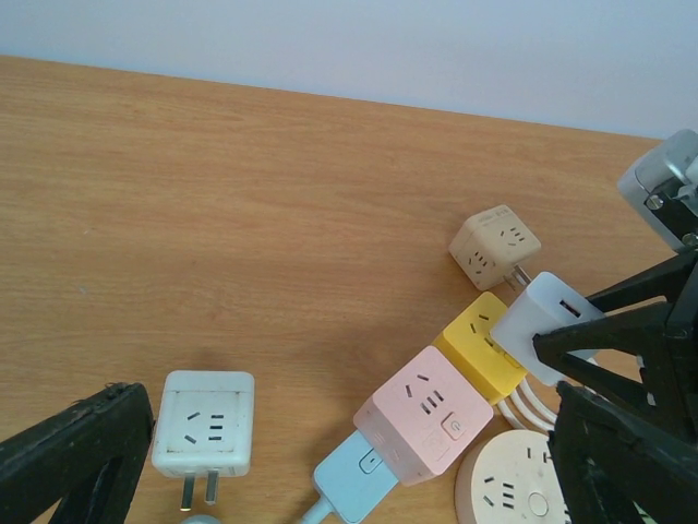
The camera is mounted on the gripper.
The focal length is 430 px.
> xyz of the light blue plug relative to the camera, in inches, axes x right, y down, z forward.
(0.2, 5.8, 11.1)
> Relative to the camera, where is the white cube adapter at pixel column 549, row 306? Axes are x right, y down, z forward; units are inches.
(4.6, 1.1, 9.5)
